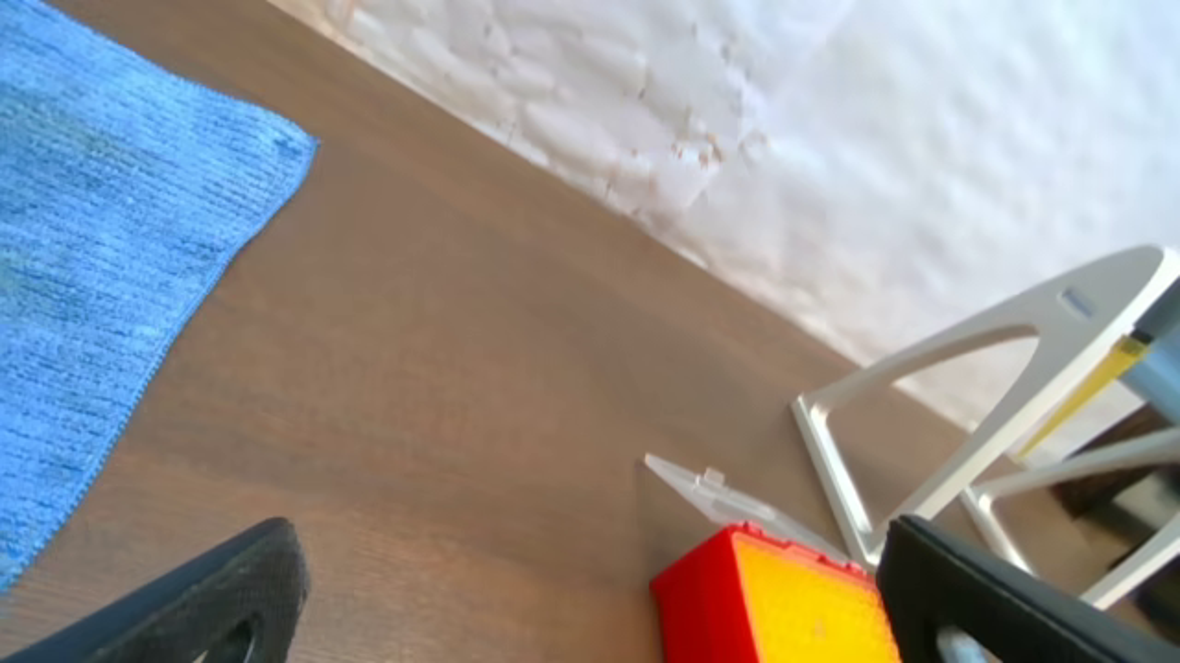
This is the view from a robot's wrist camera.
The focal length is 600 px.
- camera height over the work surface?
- 23.2 centimetres.
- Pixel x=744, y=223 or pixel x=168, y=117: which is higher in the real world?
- Pixel x=744, y=223.
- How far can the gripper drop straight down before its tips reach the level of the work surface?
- 15.9 centimetres.
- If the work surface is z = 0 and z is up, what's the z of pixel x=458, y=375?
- 0.0 centimetres.
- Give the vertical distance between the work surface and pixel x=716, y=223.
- 4.9 centimetres.
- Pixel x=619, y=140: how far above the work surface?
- 6.5 centimetres.
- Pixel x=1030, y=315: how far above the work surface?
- 20.0 centimetres.
